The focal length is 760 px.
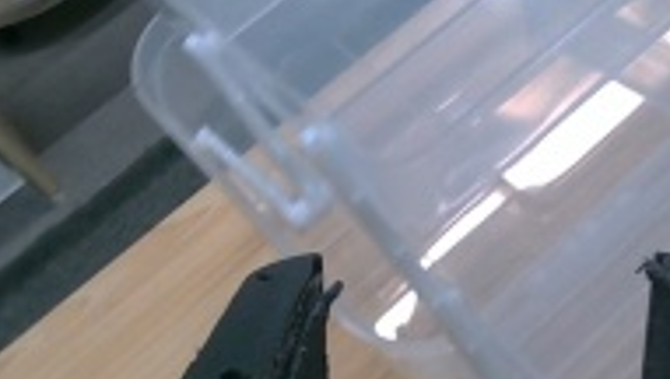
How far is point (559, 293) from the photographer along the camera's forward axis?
338 mm

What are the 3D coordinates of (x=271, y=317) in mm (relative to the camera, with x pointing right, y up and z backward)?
(-7, -15, -87)

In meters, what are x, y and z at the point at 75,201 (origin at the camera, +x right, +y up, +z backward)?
(-0.477, -0.027, -1.469)

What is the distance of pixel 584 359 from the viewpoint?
314mm

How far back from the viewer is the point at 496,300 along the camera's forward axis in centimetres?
34.5

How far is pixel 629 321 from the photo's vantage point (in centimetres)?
31.7

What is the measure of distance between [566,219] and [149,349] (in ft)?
0.74

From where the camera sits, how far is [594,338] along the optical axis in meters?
0.32

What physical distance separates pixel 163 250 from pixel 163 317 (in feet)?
0.15

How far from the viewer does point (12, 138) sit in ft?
4.74

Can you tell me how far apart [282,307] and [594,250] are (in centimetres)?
28.5

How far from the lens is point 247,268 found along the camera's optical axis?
0.42 m

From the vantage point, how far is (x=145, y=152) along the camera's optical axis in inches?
58.45

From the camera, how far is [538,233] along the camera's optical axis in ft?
1.18

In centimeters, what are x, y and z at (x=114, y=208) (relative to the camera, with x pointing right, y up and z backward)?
(-39.4, -3.9, -142.2)

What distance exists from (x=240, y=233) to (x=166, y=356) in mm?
79

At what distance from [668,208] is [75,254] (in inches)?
47.61
